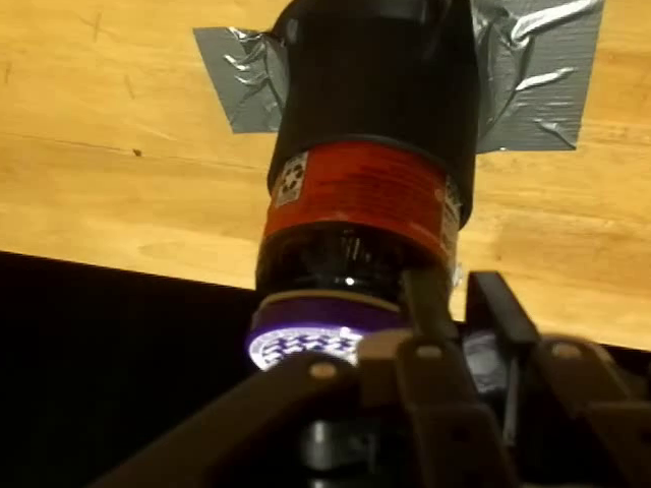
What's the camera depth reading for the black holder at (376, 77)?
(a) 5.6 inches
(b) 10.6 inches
b
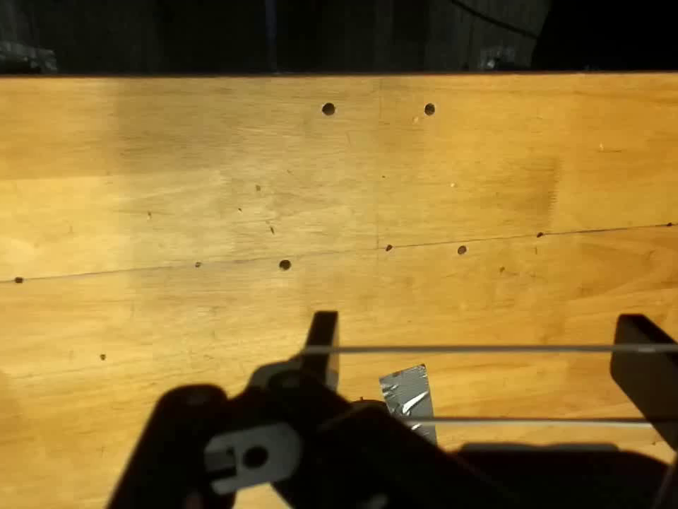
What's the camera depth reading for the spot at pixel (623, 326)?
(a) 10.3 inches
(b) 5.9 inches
b
